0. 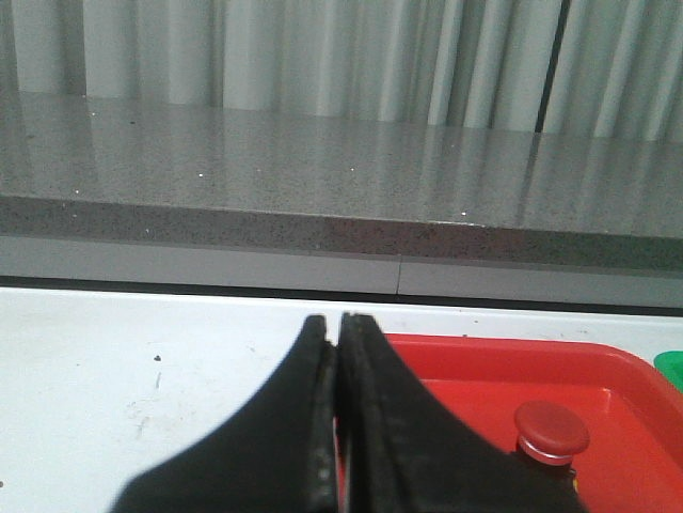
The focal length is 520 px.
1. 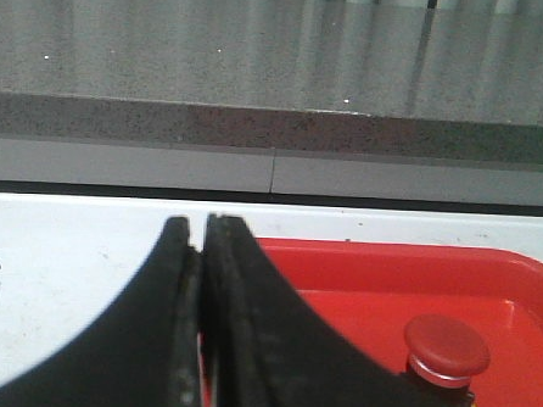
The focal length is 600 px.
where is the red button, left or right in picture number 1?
right
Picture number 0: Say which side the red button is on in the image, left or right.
right
